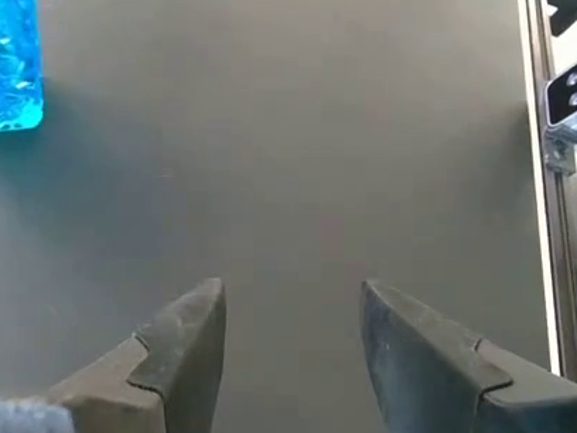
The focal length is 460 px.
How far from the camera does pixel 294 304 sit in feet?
0.76

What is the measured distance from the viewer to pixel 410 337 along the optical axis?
7.9 cm

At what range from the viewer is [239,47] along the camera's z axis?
0.29 metres

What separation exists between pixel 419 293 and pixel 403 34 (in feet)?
0.67

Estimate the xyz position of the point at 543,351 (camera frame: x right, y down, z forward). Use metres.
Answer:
(0.143, 0.076, 0.266)

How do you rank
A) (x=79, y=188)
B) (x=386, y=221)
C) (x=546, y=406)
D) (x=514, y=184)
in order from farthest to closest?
(x=514, y=184)
(x=386, y=221)
(x=79, y=188)
(x=546, y=406)

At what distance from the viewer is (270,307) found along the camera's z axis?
0.23 meters

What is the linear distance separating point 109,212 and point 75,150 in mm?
40

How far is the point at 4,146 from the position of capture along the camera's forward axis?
218 millimetres

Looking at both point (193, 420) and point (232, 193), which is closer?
point (193, 420)

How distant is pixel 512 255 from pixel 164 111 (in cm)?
22.6

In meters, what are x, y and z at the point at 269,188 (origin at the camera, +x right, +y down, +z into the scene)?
(-0.011, -0.015, 0.255)

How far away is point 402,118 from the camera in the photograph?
1.020ft

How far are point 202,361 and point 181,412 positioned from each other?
0.01m

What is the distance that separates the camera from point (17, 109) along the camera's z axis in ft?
0.66

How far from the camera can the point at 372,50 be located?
33.2 centimetres

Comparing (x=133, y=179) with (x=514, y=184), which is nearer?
(x=133, y=179)

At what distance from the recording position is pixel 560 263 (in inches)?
11.74

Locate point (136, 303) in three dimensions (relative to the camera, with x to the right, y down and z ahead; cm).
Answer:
(-7.0, 4.0, 20.7)

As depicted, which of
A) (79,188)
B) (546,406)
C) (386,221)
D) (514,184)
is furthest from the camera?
(514,184)

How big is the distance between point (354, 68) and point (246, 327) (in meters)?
0.20

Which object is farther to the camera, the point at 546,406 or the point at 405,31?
the point at 405,31

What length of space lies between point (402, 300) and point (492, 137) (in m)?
0.28
